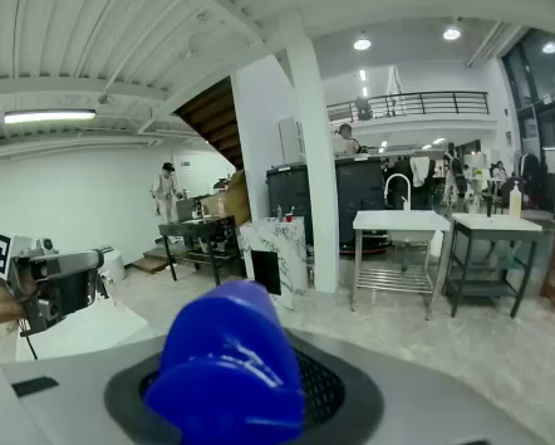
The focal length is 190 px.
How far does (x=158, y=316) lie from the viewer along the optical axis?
158.0cm

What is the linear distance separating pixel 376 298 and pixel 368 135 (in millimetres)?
6090

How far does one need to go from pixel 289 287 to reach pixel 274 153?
1.98 m

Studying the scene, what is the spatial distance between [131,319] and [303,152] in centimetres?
311.7

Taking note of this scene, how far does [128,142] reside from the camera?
2.90 m

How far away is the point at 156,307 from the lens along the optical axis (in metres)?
1.74

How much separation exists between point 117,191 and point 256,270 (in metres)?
3.24

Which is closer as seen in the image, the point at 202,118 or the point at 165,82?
the point at 165,82

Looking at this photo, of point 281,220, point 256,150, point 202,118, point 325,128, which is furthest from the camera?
point 202,118

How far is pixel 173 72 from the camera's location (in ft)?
6.21

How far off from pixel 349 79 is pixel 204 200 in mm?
6341

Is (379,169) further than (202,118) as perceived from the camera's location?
No

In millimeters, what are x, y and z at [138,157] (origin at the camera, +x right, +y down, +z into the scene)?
(-2824, -1407, 3174)

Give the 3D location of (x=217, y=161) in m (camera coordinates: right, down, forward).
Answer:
(-1.691, -1.798, 5.172)

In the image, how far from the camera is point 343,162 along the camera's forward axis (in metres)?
1.82

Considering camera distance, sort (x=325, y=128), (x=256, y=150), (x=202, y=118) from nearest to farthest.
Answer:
(x=325, y=128) → (x=256, y=150) → (x=202, y=118)

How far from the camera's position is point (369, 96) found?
5.71 meters

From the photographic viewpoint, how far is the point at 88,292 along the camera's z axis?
0.601ft

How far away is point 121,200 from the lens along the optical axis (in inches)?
112.97

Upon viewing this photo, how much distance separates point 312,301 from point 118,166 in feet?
13.17

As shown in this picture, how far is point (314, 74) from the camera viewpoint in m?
1.46

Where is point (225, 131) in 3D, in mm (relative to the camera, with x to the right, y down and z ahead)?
(-895, -1660, 3143)

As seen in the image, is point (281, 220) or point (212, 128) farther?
point (212, 128)
